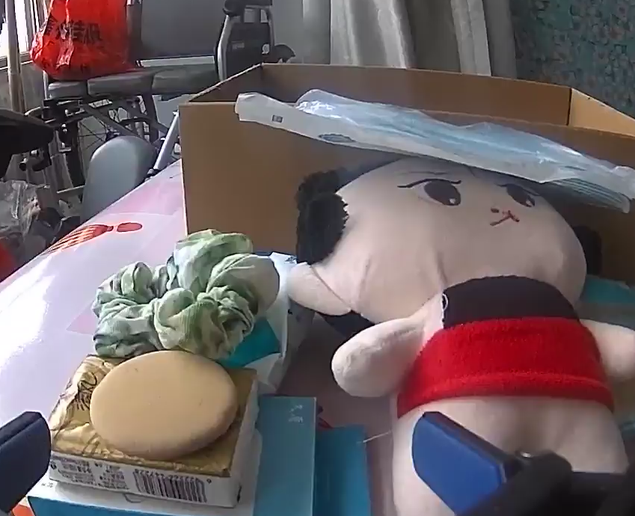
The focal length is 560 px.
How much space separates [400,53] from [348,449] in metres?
1.008

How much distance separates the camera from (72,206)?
1407mm

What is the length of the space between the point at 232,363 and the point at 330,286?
6.3cm

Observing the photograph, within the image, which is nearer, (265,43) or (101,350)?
(101,350)

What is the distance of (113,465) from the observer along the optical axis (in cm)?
16.6

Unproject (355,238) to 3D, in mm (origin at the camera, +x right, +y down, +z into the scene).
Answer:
(17, -9, 248)

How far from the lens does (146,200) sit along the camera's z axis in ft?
1.808

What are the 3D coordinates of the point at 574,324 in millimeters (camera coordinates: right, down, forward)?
(112, 27, 219)

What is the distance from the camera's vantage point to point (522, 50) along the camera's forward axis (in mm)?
1608

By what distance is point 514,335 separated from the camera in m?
0.208

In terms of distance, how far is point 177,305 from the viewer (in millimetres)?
197

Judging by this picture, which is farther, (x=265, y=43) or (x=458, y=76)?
(x=265, y=43)

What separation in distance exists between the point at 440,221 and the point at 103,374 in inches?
6.13

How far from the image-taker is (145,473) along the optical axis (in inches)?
6.56

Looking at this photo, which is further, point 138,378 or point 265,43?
point 265,43

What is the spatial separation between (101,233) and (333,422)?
30.8cm

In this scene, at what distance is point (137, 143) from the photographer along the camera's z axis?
1006 millimetres

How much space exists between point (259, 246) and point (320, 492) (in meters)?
0.211

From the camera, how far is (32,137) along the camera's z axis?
3.327ft

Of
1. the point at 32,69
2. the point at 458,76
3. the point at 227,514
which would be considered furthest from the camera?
the point at 32,69

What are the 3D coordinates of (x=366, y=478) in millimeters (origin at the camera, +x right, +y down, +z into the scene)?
(23, 93, 223)

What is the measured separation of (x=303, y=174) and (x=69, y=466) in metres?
0.248

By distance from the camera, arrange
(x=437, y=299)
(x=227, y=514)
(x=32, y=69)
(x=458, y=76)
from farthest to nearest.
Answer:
(x=32, y=69) → (x=458, y=76) → (x=437, y=299) → (x=227, y=514)
